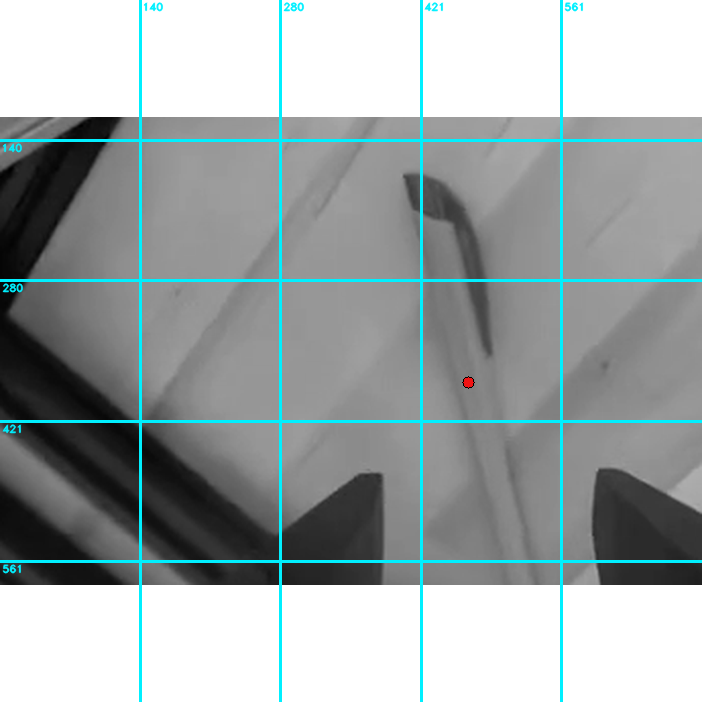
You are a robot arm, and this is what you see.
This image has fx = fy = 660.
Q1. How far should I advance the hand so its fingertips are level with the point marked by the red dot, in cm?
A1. 7.9 centimeters

